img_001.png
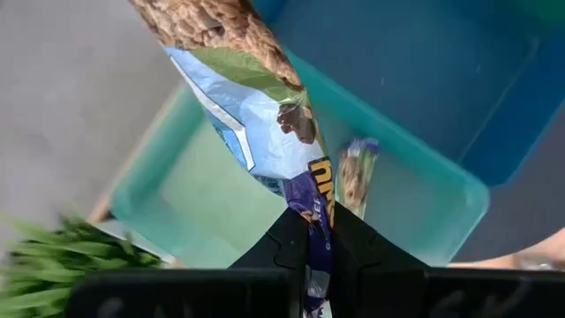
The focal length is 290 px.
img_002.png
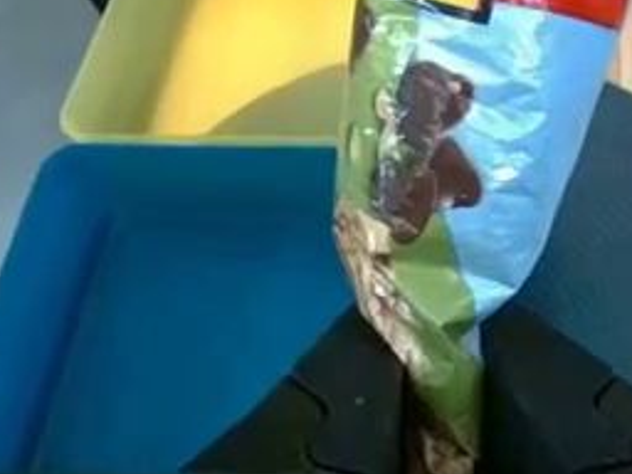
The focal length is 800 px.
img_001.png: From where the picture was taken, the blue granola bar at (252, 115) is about 8.1 centimeters away.
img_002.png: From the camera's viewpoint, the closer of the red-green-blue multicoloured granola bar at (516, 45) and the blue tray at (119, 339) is the red-green-blue multicoloured granola bar.
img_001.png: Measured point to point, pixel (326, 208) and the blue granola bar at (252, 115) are 3.4 centimeters apart.
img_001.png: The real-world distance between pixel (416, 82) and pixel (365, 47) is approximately 6.2 centimeters.
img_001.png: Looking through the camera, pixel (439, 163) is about 22.4 centimeters away.
